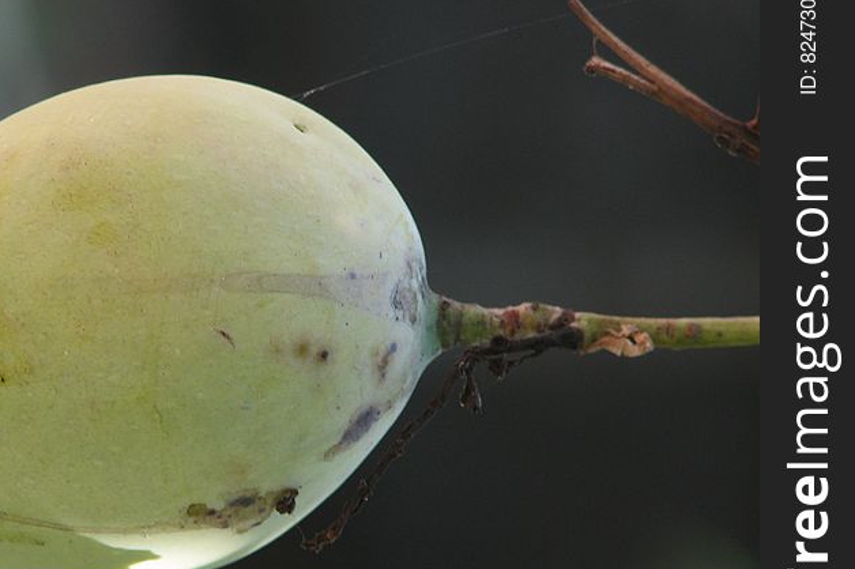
Width across the green branch @ x=591, y=327, please.
Answer:
0.6 centimetres
